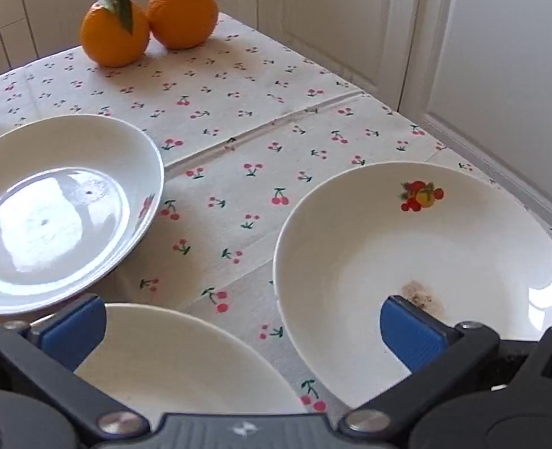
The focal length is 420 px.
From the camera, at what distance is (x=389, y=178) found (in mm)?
275

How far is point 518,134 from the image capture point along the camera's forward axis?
2.674 feet

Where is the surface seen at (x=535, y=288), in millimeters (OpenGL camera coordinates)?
(164, -42, -227)

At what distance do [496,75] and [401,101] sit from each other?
1.025 ft

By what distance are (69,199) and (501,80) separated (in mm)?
867

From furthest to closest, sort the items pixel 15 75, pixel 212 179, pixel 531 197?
pixel 531 197 → pixel 15 75 → pixel 212 179

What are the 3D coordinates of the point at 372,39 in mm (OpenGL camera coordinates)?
(264, 482, -1020)

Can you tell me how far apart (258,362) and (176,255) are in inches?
4.11

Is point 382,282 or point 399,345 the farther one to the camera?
point 382,282

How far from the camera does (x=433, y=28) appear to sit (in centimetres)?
85.9

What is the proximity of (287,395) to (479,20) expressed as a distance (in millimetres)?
879

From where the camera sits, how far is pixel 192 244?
0.873 ft

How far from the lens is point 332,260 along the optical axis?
0.815 feet

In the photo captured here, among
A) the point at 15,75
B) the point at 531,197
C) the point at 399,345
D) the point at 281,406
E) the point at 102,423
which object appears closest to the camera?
the point at 102,423

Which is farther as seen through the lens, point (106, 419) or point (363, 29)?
point (363, 29)

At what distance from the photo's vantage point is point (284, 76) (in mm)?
415

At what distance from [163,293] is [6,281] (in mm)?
109

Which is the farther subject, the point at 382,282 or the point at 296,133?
the point at 296,133

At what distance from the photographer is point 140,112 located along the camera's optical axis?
14.33 inches

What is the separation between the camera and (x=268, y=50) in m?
0.455

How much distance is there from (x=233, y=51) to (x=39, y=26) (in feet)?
2.730

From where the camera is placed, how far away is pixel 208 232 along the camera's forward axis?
0.274 meters

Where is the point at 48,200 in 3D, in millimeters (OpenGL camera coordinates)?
(-170, 17, -283)
